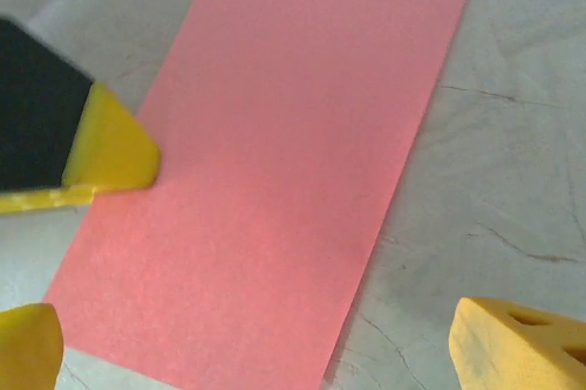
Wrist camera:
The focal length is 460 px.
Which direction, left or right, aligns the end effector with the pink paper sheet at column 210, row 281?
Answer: left
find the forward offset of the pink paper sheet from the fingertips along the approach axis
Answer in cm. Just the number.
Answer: 7.1
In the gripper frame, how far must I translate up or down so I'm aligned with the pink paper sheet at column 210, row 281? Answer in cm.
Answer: 5.1 down
